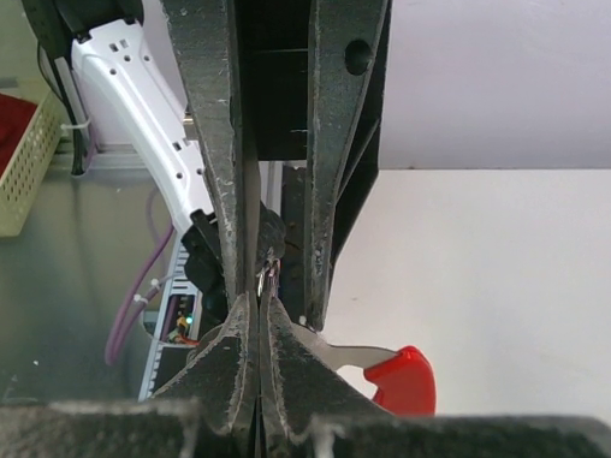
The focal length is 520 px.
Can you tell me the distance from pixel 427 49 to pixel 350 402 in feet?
2.237

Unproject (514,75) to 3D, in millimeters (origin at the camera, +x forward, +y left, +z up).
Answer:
(716, -274, 203)

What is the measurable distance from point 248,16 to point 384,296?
45.6 centimetres

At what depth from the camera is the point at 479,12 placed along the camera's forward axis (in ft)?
2.162

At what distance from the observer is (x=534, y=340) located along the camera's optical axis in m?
0.543

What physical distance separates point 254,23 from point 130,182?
606 mm

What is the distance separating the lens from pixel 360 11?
0.477ft

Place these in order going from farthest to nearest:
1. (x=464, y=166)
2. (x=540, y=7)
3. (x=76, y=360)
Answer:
(x=464, y=166), (x=540, y=7), (x=76, y=360)

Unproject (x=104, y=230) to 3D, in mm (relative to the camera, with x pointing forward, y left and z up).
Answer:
(652, 261, -1)

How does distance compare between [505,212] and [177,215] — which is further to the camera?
[505,212]

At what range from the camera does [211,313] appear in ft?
1.726

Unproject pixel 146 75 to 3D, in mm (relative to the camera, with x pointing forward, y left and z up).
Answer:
(455, 142, 137)

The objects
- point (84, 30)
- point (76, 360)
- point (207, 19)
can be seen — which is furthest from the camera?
point (76, 360)

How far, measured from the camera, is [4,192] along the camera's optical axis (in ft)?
1.985

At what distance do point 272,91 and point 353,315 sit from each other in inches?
16.22

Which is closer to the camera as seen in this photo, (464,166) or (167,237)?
(167,237)

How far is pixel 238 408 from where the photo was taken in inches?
2.89

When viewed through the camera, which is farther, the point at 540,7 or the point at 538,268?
the point at 540,7

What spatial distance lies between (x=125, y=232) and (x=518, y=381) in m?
0.478

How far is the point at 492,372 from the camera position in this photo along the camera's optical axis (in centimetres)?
51.6

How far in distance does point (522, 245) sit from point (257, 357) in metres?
0.603

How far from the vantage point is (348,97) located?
15.1 cm

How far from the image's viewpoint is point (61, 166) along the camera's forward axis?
74.7cm
